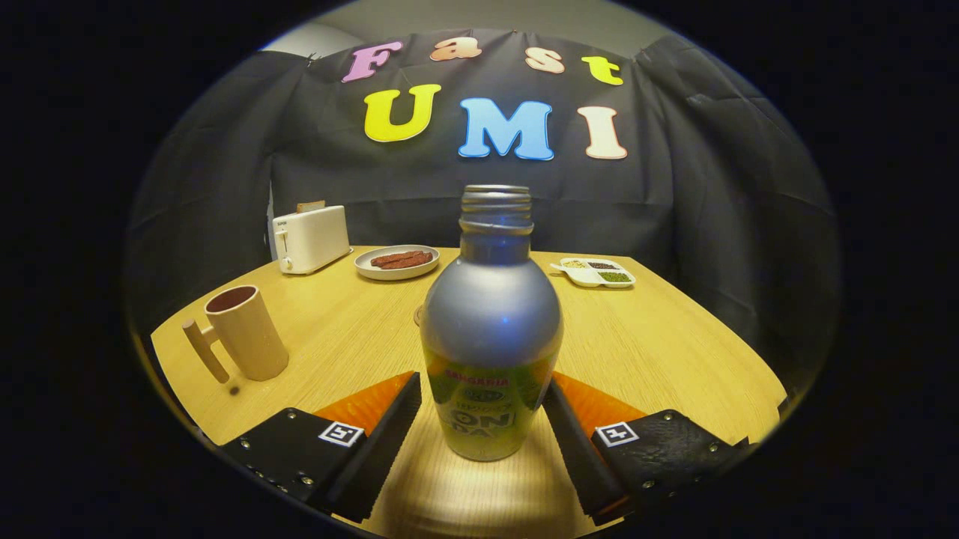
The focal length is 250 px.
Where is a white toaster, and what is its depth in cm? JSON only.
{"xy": [311, 238], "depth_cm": 50.2}
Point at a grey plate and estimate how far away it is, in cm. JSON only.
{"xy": [374, 272], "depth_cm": 44.3}
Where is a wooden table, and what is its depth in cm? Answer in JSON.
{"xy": [659, 344], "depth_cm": 24.3}
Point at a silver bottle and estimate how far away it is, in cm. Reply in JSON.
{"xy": [491, 323], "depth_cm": 8.2}
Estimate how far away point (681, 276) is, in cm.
57.0
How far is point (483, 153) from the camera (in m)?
0.719
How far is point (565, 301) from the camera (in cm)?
38.4
